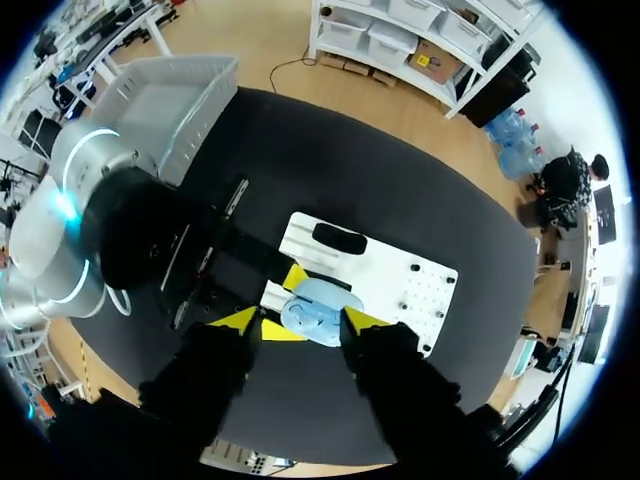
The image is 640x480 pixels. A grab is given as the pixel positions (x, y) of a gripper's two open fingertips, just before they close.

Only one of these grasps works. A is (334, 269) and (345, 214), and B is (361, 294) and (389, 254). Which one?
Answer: A

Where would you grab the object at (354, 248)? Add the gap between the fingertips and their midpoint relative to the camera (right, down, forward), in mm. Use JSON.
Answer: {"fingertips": [[330, 262], [346, 220]], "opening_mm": 61, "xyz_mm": [41, 10, 279]}

